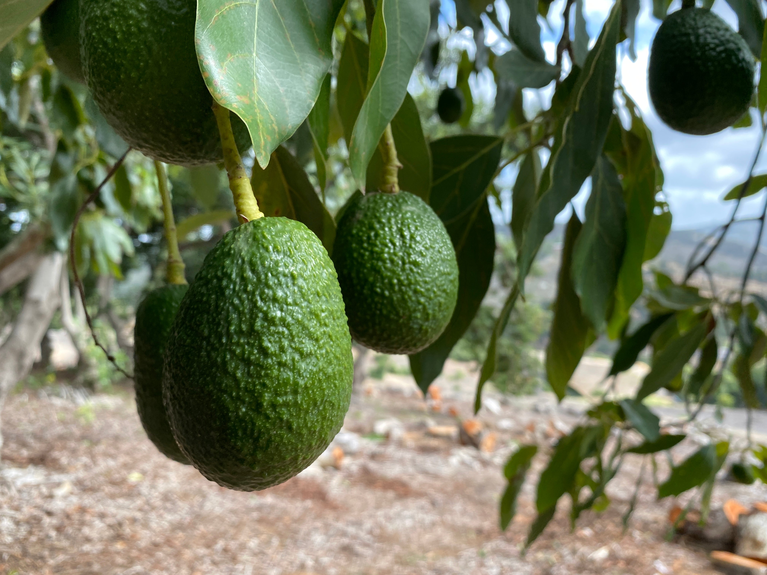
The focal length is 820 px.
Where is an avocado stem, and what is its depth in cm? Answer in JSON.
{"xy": [169, 230], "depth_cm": 36.6}
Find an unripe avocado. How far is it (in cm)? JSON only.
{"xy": [259, 358], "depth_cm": 28.1}
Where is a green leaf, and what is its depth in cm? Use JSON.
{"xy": [465, 232], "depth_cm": 48.3}
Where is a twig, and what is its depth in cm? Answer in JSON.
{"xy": [74, 263], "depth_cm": 38.6}
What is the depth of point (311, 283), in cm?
29.4
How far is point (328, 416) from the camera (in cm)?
29.1
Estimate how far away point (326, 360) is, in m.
0.29
